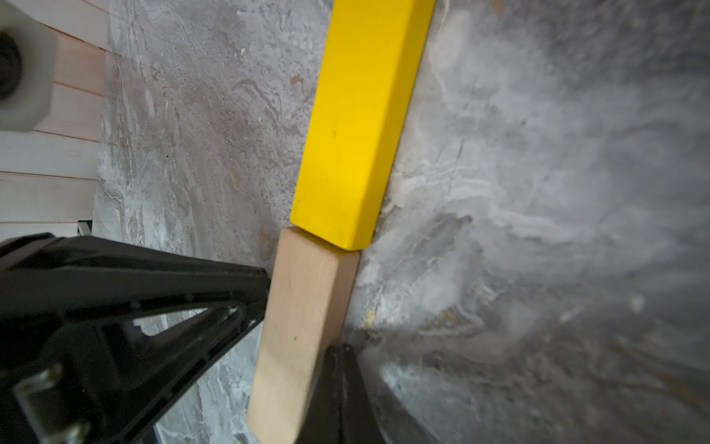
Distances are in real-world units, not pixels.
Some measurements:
distance from the spot at pixel <301, 41> to the spot at pixel <463, 198> is roughly 10 cm
Along the camera's viewing axis, the spot at pixel <301, 41> is 11 cm out.
Between the spot at pixel <503, 17> and the spot at pixel <156, 172>, the more distant from the lens is the spot at pixel <156, 172>.
